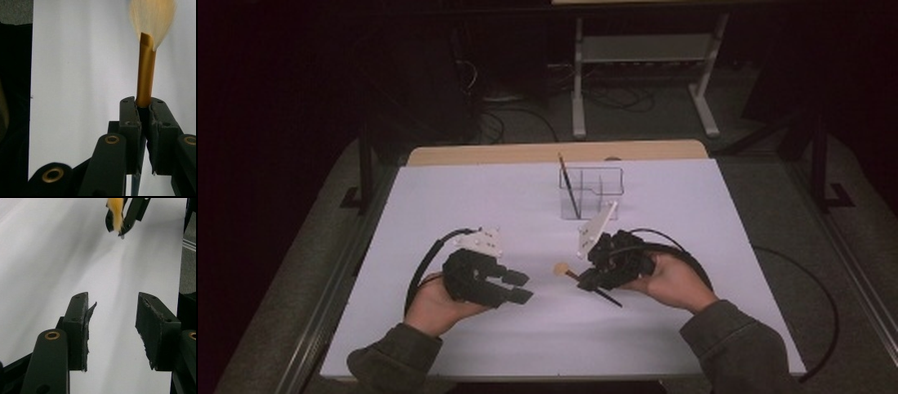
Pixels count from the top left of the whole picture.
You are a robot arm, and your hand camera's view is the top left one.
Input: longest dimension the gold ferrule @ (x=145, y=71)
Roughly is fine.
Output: 4 cm
